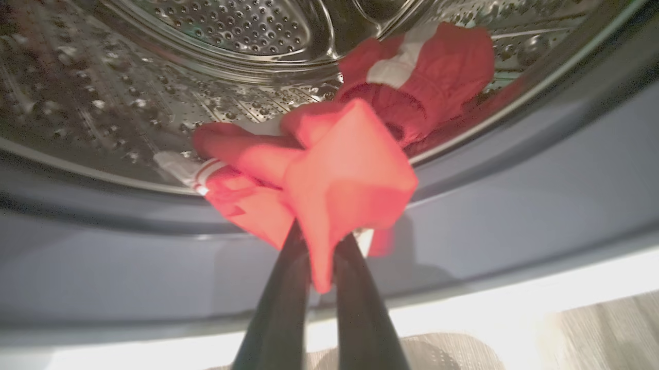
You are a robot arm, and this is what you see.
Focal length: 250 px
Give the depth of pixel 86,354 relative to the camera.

~18cm.

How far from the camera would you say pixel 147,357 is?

~20cm.

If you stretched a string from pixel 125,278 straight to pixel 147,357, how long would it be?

~11cm.

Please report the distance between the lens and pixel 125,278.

~15cm.

